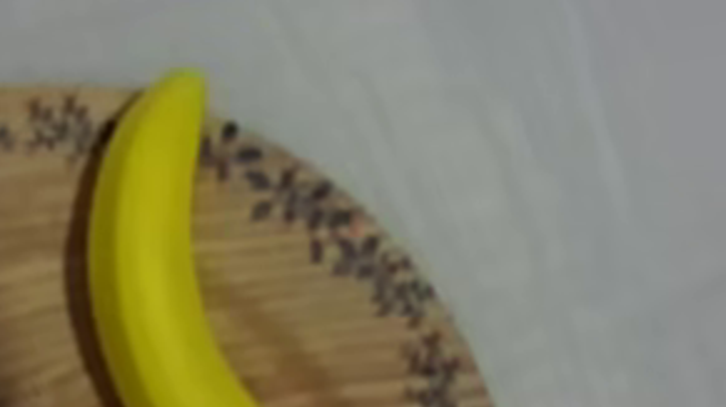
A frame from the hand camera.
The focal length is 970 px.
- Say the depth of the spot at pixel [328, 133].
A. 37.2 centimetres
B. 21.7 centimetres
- A
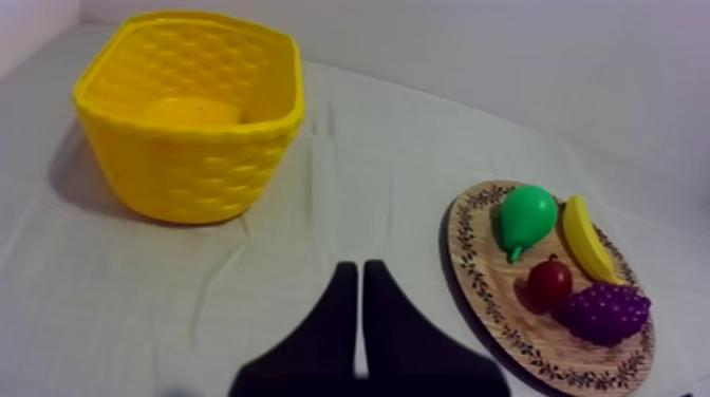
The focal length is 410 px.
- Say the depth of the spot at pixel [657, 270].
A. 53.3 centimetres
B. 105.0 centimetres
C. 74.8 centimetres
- A
